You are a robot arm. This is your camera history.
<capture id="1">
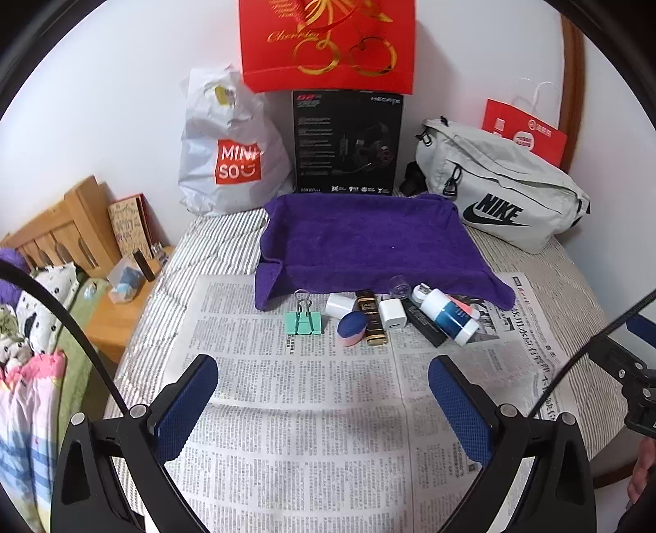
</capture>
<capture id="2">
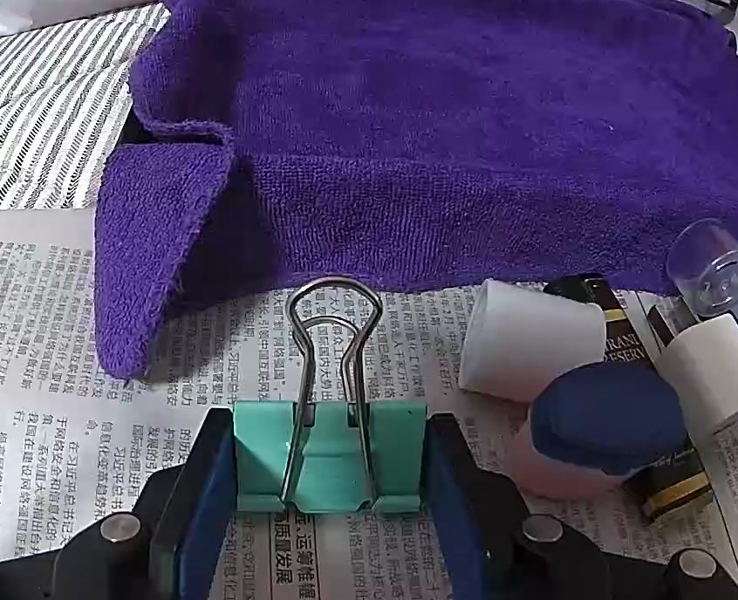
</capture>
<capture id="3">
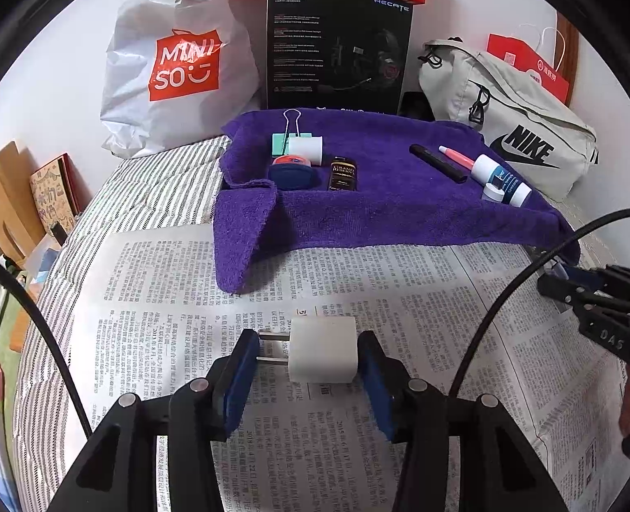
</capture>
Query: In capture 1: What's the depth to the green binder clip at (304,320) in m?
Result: 0.288
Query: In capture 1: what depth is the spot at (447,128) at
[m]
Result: 0.362
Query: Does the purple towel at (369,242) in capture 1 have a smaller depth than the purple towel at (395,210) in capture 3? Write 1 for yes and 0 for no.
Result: 0
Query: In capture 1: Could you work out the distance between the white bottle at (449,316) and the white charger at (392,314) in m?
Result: 0.069
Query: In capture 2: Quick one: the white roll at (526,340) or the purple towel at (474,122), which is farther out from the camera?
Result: purple towel
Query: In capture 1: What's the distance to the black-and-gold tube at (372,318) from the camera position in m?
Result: 0.293
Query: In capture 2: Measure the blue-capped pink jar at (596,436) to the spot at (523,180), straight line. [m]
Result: 0.070
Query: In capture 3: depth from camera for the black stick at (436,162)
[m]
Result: 0.255
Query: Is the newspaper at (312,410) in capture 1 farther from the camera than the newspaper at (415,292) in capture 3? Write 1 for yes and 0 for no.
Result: 1
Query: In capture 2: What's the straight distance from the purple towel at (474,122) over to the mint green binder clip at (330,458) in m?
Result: 0.154
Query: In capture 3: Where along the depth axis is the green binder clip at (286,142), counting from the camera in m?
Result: 0.223
